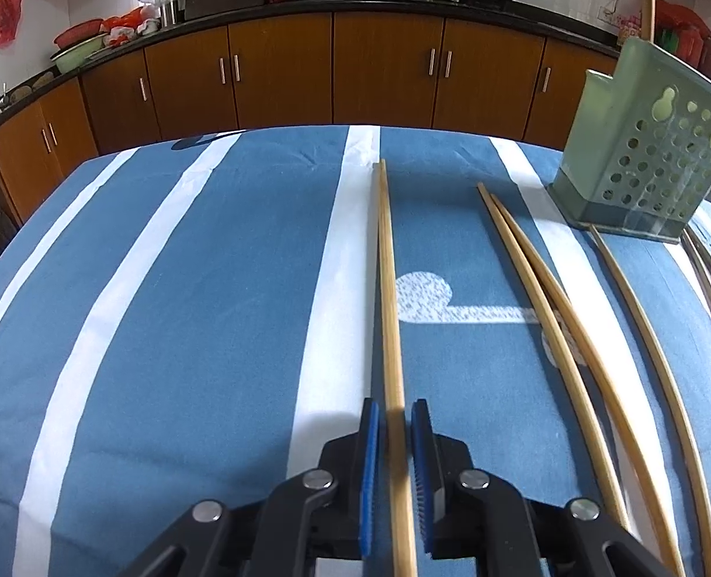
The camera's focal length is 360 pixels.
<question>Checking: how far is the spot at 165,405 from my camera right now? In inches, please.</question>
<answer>5.0 in</answer>
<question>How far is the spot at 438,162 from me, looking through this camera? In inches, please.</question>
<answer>10.4 in</answer>
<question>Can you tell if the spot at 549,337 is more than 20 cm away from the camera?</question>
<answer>nope</answer>
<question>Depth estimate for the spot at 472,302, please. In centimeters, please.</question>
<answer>16.3 cm</answer>
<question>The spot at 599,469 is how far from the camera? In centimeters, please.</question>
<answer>10.1 cm</answer>
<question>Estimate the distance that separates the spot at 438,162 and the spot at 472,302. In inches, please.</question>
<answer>5.8 in</answer>
